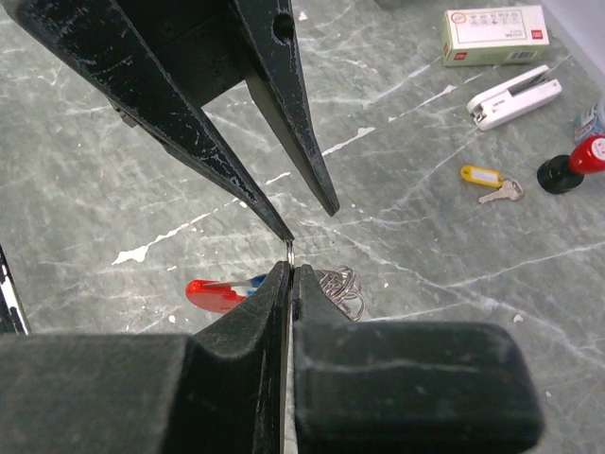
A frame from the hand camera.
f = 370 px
Please compute the straight-line distance between the red-and-black cylinder @ (572, 163) and the point at (243, 415). Reply in plain English.
Best guess: 43.6 cm.

Give me the depth of the red-and-black cylinder @ (572, 163). Reply in plain English.
Close to 37.7 cm.

camera to the point at (271, 425) distance pls
Reply in plain English.
Around 7.2 cm.

From where this photo was taken, how far away is the point at (243, 415)? Reply in plain English.
Around 5.6 cm.

What depth does the camera see the point at (173, 209) at? Reply in plain English.
Close to 41.2 cm.

Less than 20 cm between the lens and the point at (228, 40)?
Yes

